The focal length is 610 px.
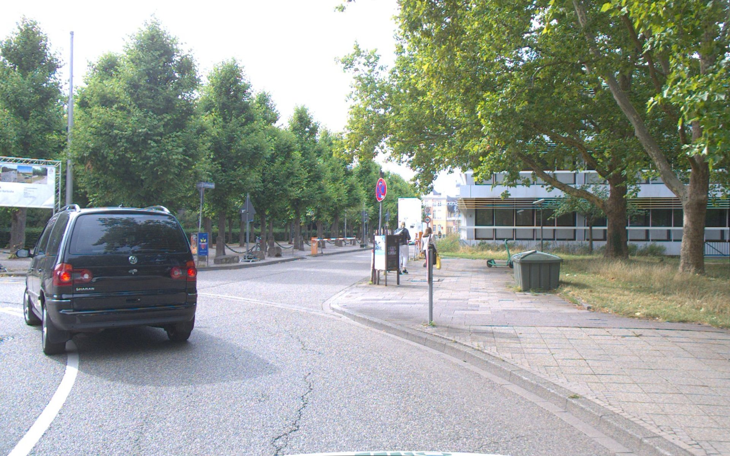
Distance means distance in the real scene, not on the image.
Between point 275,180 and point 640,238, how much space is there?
25.0 m

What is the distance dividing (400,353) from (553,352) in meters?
1.77

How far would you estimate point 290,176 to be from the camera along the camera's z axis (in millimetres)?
39114

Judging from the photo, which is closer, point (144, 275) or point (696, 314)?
point (144, 275)

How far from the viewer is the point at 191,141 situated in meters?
25.3

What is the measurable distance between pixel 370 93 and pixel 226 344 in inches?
739

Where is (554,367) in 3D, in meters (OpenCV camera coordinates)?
(1.85, 1.37, 6.18)

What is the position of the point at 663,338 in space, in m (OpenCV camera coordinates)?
(3.62, 1.34, 7.60)

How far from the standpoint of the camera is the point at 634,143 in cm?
1828

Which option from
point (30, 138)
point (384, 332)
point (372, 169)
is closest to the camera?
point (384, 332)

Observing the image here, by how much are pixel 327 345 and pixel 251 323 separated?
2292 millimetres

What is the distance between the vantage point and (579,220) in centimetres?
4241

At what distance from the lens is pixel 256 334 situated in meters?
8.81

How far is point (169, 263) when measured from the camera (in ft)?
23.7

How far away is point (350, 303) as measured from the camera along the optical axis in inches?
476

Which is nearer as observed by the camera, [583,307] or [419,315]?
[419,315]

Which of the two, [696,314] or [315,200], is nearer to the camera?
[696,314]

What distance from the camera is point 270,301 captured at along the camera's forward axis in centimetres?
1269

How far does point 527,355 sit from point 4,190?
2198 centimetres

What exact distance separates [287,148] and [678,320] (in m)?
32.1

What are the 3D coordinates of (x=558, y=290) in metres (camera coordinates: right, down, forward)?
(4.16, 1.40, 13.63)

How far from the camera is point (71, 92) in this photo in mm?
27458

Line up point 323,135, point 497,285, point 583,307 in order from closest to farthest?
1. point 583,307
2. point 497,285
3. point 323,135
